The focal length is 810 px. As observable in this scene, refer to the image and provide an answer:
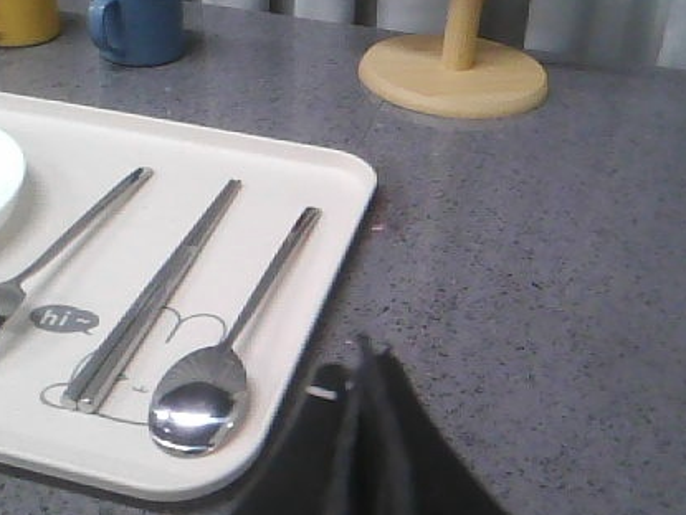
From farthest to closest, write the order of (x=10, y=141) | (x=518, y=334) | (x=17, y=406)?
(x=10, y=141), (x=518, y=334), (x=17, y=406)

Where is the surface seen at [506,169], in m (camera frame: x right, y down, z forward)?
(0.106, -0.057, 0.523)

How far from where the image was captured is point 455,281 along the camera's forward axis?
0.420m

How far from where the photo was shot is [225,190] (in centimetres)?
47.2

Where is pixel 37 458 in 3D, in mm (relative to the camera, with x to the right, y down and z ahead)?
(-110, 72, 300)

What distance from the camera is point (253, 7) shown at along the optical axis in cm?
76.1

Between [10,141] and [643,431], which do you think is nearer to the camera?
[643,431]

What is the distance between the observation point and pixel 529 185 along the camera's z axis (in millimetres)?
506

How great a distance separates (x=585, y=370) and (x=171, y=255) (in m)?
0.211

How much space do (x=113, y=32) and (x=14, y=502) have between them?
405 mm

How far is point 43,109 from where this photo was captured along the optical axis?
1.754 ft

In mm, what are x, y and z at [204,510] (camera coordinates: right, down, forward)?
(-50, 90, 299)

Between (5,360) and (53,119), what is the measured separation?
0.757 feet

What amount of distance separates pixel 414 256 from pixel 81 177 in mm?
202

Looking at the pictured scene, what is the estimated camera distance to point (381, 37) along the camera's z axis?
71.4 cm

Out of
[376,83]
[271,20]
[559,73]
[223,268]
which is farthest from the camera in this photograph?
[271,20]

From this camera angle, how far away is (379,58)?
642 mm

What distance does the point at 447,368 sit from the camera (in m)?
0.365

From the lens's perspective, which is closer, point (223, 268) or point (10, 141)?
point (223, 268)

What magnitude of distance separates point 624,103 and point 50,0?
464mm

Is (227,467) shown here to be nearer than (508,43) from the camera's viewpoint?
Yes

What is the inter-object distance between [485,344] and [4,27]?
1.547 feet

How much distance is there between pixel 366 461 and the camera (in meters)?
0.091
